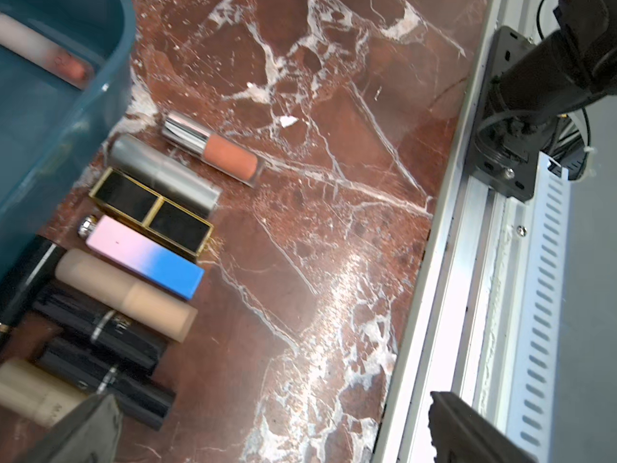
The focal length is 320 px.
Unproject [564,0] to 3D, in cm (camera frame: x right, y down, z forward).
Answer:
(20.5, -17.7, 28.7)

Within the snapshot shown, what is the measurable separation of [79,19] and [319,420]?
30.9 cm

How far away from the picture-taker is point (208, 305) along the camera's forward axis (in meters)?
0.212

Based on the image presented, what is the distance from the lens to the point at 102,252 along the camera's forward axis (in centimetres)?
18.0

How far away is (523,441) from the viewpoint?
0.265 meters

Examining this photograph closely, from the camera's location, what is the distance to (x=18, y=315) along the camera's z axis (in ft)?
0.528

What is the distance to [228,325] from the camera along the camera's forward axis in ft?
0.698

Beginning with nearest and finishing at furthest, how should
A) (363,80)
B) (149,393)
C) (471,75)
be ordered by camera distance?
(149,393) < (363,80) < (471,75)

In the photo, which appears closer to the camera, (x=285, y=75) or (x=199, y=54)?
(x=199, y=54)

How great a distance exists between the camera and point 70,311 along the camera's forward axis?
0.168 metres

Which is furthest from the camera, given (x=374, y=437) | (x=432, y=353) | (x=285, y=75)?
(x=285, y=75)

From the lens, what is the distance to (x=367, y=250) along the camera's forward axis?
266mm

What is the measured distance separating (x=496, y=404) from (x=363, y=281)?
13.2 cm

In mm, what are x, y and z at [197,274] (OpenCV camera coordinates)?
(-71, 25, 196)

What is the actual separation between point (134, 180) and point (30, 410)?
129 millimetres

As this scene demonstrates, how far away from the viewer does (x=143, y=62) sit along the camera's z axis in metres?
0.242

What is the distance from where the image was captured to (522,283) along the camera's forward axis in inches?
12.17

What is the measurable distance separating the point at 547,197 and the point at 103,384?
1.339 ft

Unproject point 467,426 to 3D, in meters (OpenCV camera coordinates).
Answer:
(0.037, 0.044, 0.083)

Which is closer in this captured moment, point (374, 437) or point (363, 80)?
point (374, 437)

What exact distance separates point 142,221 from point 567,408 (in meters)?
0.352

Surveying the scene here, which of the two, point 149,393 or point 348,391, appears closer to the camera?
point 149,393

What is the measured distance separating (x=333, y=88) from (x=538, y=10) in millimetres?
338
